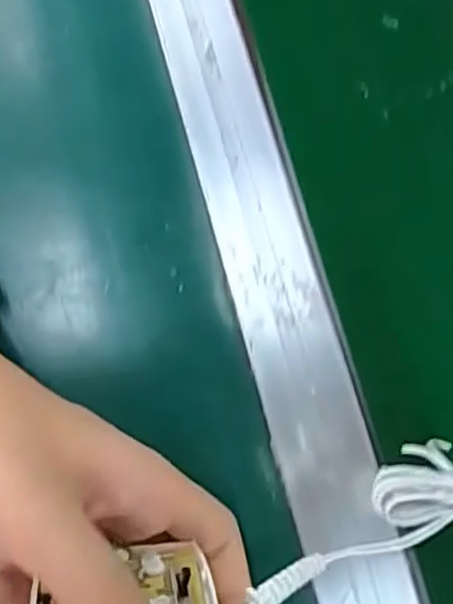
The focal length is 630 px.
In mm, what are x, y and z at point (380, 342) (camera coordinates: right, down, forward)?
(163, 39, 689)

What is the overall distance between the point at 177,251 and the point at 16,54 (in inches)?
5.00

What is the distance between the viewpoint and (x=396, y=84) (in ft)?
1.84

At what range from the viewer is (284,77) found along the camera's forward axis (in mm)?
606

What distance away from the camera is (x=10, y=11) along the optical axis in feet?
0.96

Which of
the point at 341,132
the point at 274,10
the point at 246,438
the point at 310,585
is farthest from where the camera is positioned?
the point at 341,132

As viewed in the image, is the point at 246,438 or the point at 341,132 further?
the point at 341,132

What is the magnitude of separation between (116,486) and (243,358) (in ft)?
0.30

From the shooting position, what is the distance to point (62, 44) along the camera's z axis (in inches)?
11.59

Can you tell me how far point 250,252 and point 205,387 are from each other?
0.209 feet

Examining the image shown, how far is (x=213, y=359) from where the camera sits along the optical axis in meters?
0.28

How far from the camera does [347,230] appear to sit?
64.8 cm

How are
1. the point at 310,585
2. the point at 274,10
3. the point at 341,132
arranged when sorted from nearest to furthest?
1. the point at 310,585
2. the point at 274,10
3. the point at 341,132

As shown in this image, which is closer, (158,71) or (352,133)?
(158,71)

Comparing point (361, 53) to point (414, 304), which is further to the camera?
point (414, 304)

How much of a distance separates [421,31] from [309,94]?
0.398ft

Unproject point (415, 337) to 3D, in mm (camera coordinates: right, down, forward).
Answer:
(197, 33, 678)

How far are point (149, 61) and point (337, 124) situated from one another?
13.89 inches

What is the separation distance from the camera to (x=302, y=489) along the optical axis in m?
0.28

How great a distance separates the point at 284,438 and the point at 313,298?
0.06 m

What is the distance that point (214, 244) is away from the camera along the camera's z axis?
11.32 inches

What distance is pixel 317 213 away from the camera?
0.65m

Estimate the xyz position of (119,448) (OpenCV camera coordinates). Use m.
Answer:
(-0.036, 0.048, 0.216)
